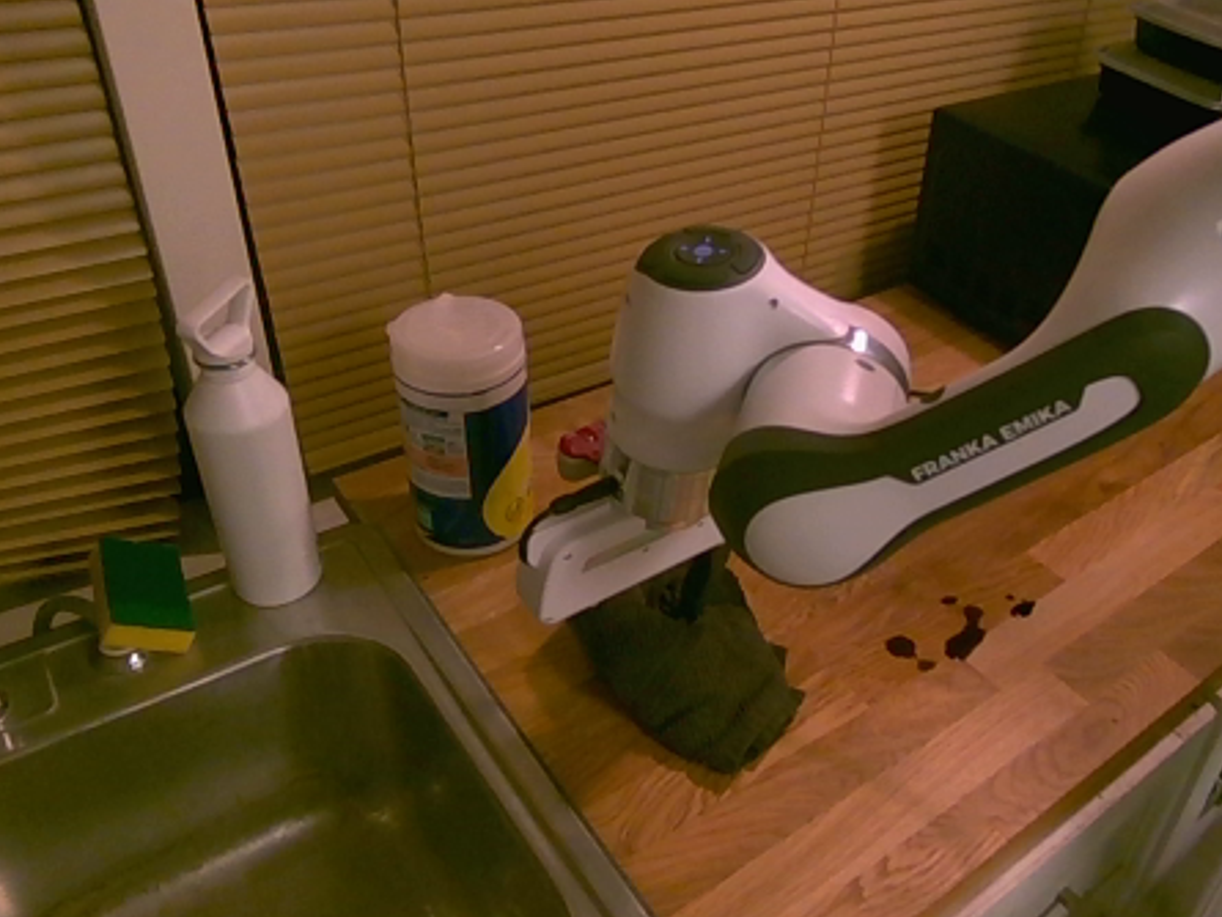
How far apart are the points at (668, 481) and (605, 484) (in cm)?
4.5
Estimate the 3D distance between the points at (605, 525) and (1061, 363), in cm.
31.0
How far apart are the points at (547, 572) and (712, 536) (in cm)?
13.4
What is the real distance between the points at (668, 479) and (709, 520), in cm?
9.9
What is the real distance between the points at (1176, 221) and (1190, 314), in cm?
4.4
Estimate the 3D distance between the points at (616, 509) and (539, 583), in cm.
6.6
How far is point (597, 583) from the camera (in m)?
0.71
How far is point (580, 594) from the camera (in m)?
0.71
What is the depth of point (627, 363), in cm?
62.8
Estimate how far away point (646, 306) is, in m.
0.60
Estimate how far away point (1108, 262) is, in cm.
51.9
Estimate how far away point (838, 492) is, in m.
0.54
